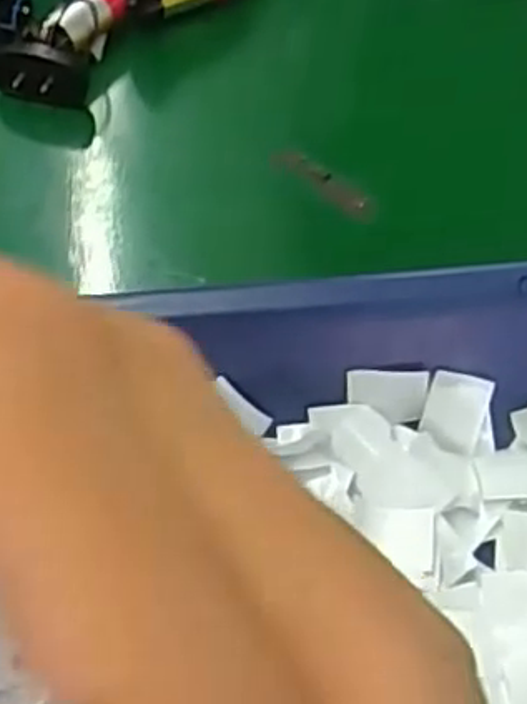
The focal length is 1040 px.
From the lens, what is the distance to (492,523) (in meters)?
0.25

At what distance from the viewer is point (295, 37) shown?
0.60 m

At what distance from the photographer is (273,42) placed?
61.0 cm

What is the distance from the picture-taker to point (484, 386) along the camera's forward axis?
0.26m

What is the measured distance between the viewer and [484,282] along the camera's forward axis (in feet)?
0.84

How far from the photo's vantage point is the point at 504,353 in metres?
0.26

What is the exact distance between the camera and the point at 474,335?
0.26 metres
